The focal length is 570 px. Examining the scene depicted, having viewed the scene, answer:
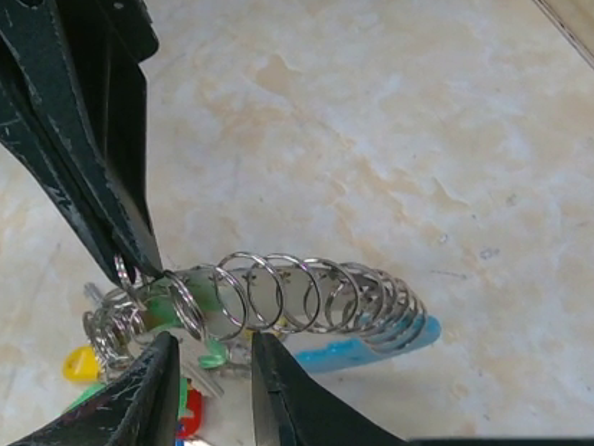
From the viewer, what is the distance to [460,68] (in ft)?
1.29

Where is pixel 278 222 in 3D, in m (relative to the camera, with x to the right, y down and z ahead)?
(-0.012, 0.000, 0.344)

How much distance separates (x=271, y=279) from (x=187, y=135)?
250mm

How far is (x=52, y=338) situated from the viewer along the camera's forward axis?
316 millimetres

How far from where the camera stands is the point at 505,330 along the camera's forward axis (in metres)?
0.30

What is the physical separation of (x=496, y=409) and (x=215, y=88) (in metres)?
0.27

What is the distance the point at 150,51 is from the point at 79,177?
0.07 m

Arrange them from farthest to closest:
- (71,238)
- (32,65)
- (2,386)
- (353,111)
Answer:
(353,111), (71,238), (2,386), (32,65)

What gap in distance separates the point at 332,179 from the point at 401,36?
0.13 m

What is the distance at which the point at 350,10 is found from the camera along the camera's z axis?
43.2 centimetres

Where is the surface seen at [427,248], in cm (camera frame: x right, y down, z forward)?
(7.3, 1.5, 32.7)

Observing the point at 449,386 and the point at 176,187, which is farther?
the point at 176,187

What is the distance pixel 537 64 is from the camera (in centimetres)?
38.9

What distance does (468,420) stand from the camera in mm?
277

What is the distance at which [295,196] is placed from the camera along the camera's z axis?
352 millimetres

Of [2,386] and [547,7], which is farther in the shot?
[547,7]

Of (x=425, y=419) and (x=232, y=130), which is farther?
(x=232, y=130)

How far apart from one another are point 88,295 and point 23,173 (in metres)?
0.14

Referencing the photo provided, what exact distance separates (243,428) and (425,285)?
12.4cm

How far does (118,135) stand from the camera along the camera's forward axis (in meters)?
0.18

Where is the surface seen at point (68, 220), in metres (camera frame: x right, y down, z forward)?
(-0.063, -0.001, 0.149)

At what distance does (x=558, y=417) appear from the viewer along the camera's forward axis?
0.28 m

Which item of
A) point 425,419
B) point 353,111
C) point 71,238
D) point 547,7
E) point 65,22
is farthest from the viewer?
point 547,7
